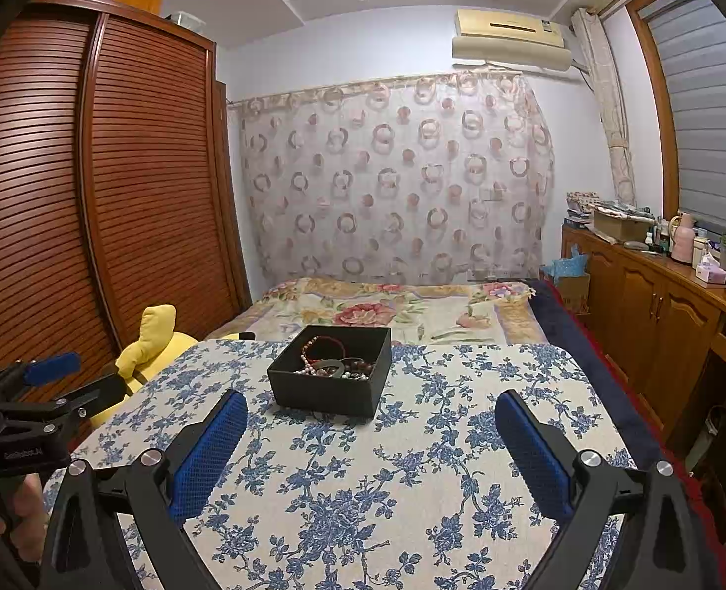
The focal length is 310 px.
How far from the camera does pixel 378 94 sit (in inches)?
71.66

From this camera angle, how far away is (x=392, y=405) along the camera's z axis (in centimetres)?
34.9

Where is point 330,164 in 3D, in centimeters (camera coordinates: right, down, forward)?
(-23.4, -93.4, 205.3)

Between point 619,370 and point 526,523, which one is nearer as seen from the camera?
point 526,523

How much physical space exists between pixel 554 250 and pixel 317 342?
214.9 cm

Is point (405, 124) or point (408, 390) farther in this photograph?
point (405, 124)

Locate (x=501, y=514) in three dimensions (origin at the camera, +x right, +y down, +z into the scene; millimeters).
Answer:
(115, 182, 186)

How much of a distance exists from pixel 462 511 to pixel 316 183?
2198mm

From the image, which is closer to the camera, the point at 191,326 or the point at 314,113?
the point at 191,326

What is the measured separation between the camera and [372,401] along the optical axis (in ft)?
1.06

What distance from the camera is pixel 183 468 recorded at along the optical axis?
63 millimetres

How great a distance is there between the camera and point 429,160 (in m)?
1.93

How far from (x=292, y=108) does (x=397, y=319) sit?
179.4 centimetres

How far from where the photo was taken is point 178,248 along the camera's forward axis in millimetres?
1048

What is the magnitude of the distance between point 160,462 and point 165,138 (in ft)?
4.23

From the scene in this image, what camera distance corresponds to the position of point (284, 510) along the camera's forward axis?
0.22 meters

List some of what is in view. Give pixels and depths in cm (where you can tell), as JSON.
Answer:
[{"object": "yellow plush toy", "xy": [150, 341], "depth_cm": 61.4}, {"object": "black open box", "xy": [333, 383], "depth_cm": 32.3}, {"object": "wooden cabinet", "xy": [661, 311]}]

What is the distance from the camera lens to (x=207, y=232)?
122.7 centimetres
